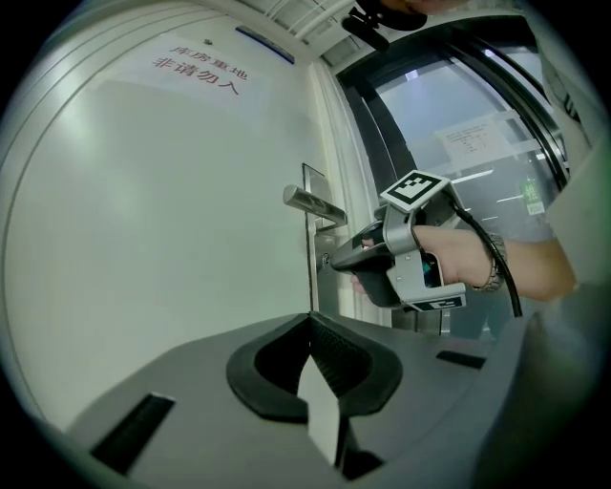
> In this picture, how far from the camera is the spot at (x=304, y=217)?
25.4 centimeters or so.
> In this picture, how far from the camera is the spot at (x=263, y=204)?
20.0 centimeters or so.
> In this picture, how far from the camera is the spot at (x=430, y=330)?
43.1 centimeters or so.
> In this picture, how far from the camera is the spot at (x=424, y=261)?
11.8 centimeters or so.
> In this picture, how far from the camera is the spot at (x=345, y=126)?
39.0 centimeters or so.
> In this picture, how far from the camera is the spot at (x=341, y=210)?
21.5 centimeters or so.
